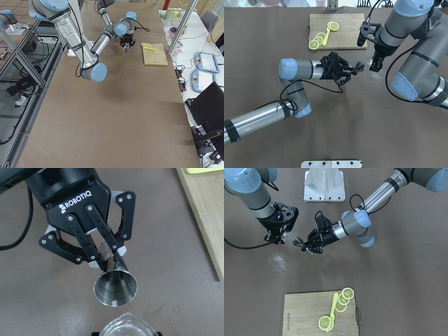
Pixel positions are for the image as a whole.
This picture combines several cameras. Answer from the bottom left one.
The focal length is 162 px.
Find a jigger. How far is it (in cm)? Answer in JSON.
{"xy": [115, 288], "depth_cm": 19.4}
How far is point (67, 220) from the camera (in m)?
0.158
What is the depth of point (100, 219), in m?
0.159
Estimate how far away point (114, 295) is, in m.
0.190
